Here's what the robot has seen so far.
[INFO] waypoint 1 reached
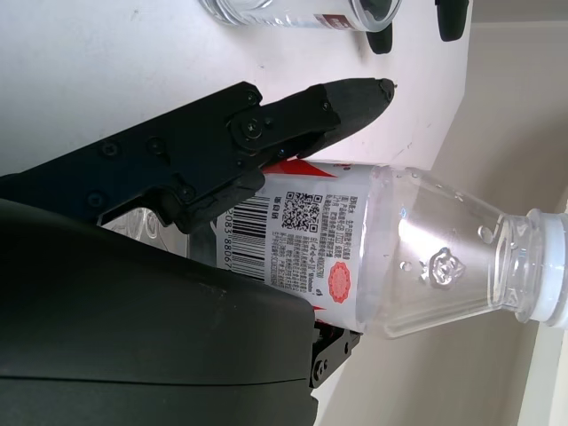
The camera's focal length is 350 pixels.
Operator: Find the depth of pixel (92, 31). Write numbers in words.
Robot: twelve centimetres
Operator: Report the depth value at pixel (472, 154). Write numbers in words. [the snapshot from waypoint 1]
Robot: seventy-nine centimetres
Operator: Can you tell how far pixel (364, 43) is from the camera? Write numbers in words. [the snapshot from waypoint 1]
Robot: thirty centimetres
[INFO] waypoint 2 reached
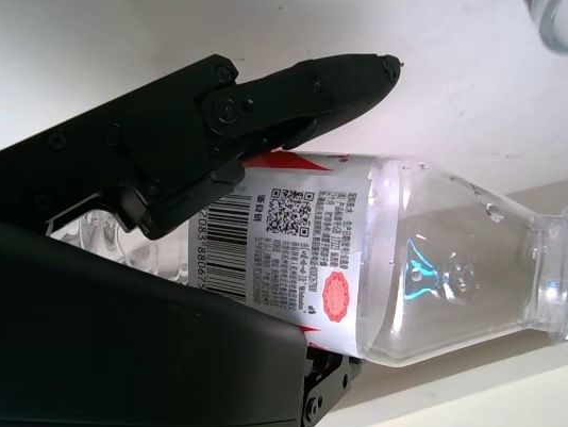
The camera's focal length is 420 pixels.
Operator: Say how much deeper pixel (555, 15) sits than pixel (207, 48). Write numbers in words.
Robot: three centimetres
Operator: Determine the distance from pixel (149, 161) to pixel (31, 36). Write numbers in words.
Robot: thirteen centimetres
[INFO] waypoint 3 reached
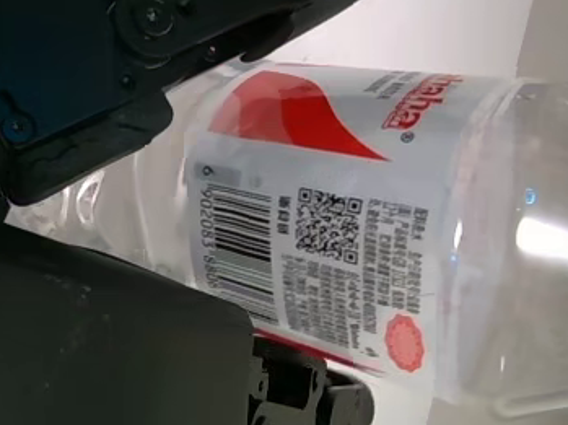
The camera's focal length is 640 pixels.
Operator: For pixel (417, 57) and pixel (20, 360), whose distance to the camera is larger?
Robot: pixel (417, 57)
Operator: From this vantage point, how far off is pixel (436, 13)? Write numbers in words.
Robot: forty-four centimetres
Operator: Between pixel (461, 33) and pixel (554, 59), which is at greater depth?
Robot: pixel (554, 59)
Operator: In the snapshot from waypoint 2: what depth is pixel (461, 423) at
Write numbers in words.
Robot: sixty-nine centimetres
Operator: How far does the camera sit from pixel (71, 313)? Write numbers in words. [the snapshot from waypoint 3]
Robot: seven centimetres
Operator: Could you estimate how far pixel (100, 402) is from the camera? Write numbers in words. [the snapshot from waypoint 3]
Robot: seven centimetres
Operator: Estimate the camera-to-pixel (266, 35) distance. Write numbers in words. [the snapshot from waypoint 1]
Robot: twenty centimetres
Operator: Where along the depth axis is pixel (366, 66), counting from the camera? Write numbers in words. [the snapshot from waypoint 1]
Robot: thirty-two centimetres
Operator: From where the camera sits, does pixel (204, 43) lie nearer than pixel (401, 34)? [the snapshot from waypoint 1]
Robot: yes
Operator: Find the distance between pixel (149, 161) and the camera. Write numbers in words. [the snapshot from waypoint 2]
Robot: eight centimetres
